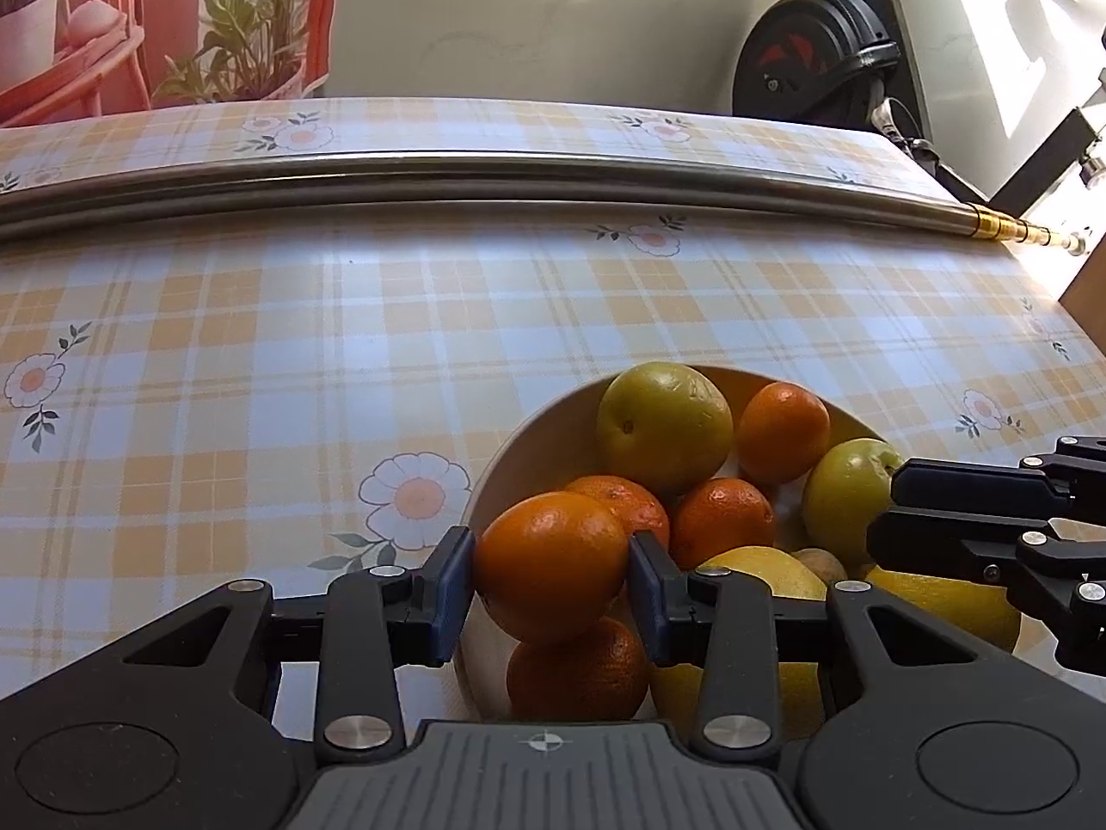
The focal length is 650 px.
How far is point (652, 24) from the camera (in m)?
1.33
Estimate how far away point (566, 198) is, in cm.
34.3
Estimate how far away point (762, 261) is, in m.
0.35
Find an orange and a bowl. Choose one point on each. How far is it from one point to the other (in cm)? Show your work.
Orange: pixel (551, 560), depth ≈ 13.0 cm
Bowl: pixel (551, 447), depth ≈ 21.1 cm
Gap across the image ≈ 1.6 cm
Depth gap = 21.1 - 13.0 = 8.1 cm
Total distance = √(gap across the image² + depth gap²) = √(1.6² + 8.1²) = 8.3 cm
